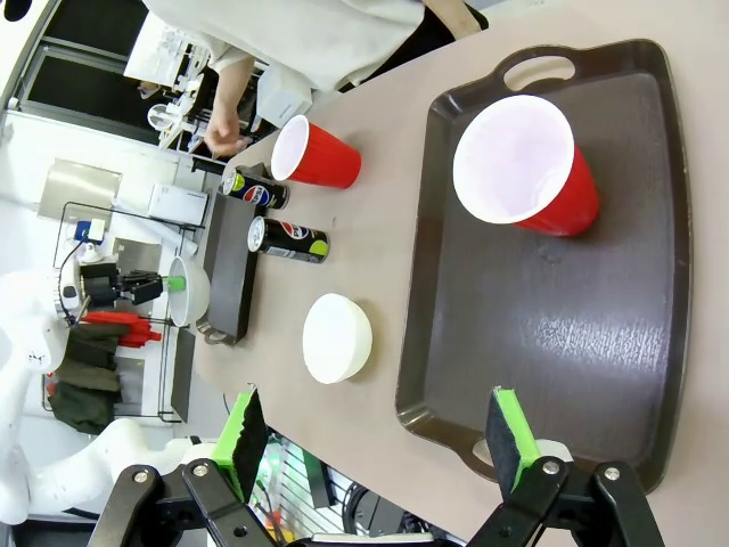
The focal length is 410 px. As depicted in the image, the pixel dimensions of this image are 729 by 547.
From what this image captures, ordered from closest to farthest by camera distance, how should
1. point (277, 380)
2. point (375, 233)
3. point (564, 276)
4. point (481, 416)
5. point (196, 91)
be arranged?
point (564, 276)
point (481, 416)
point (375, 233)
point (277, 380)
point (196, 91)

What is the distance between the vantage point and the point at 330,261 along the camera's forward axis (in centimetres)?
61.7

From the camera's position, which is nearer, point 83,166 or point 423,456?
point 423,456

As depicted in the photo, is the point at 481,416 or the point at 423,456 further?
the point at 423,456

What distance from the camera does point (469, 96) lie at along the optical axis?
432 mm

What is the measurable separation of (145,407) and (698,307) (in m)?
5.49

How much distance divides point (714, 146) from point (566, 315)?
0.652 feet

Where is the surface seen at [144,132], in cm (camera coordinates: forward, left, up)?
(411.7, 264.6, 175.3)

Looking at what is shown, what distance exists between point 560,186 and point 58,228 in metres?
4.78

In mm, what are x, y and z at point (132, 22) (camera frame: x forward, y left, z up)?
(3739, 2909, 3187)

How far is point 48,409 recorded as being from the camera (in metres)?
3.60

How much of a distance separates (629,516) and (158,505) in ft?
0.37

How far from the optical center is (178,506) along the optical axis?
0.283 feet

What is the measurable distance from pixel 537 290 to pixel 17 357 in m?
0.76

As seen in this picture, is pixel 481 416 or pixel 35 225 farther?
pixel 35 225

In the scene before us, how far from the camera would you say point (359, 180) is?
59.3 cm

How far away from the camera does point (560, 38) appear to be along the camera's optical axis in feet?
1.17

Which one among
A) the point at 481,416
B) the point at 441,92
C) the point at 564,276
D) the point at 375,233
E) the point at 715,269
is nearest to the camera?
the point at 715,269

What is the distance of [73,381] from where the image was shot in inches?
149.79

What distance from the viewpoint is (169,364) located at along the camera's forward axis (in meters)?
4.69

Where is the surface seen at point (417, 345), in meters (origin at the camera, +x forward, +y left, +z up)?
(0.444, -0.051, -0.068)

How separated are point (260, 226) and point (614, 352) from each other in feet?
1.52

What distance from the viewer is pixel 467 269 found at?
421 millimetres
